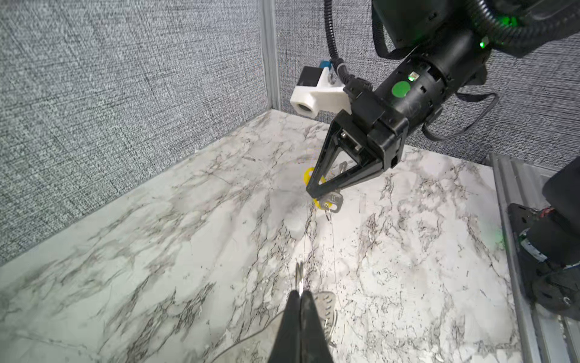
Q1. If I'm looking through this camera, how far away is the spot at pixel [301, 141]? Measure in centimetres. Number only.
A1. 61.0

Q2. If I'm looking through this camera, how far away is the spot at pixel [201, 274]? Measure in centimetres. Number only.
A2. 31.8

Q3. If I'm looking through this camera, how far away is the spot at pixel [270, 169]? Measure in centimetres. Number only.
A3. 51.2

Q4. If I'm looking through this camera, how far away is the spot at pixel [534, 19]? Measure in centimetres. Number only.
A4. 14.6

Q5. If I'm looking through this camera, how far away is the spot at pixel [78, 65]? Measure in centimetres. Number only.
A5. 37.1

